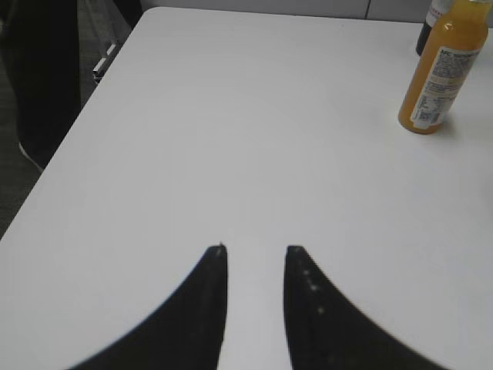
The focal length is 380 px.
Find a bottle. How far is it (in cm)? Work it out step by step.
Position in the image: (459, 34)
Edge pixels: (423, 50), (466, 73)
Size in pixels = sqrt((466 - 423)**2 + (73 - 50)**2) = 49 px
Actual size ~ 5.1 cm
Distance from the camera = focal length * actual size / size in pixels = 380 * 5.1 / 49 = 39.6 cm
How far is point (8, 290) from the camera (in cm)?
37.2
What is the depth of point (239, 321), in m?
0.343
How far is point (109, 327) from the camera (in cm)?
34.5
